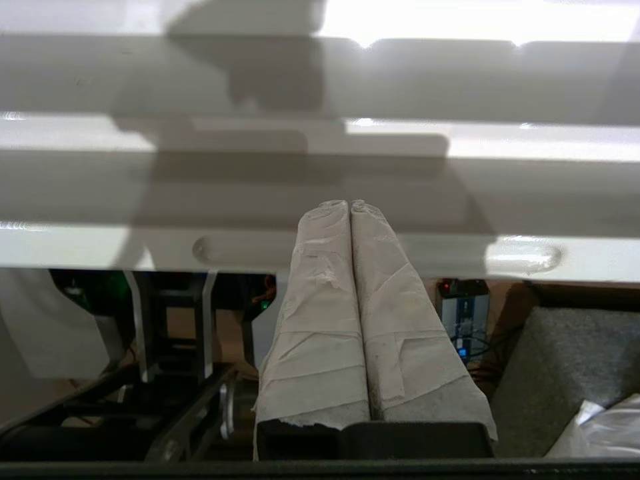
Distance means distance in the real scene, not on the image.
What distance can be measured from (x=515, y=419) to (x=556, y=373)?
0.575 feet

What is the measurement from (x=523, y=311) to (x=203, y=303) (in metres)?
0.666

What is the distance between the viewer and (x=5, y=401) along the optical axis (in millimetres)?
960

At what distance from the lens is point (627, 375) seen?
689 millimetres

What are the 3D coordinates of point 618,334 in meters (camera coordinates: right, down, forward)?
(0.526, 0.167, 0.761)

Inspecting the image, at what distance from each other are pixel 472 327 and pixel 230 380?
51.1 cm

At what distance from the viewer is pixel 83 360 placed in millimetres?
685

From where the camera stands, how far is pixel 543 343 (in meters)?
0.770

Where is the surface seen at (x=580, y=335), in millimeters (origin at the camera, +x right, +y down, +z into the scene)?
(453, 167, 751)

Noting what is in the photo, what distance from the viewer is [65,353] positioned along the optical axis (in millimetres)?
675

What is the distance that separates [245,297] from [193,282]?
0.082 metres

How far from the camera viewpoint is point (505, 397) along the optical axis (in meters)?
0.891

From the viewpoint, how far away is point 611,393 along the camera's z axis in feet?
2.161

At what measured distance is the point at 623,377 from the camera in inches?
27.01

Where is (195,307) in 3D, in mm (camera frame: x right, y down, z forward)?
(-189, 102, 647)

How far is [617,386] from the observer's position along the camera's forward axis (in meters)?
0.671
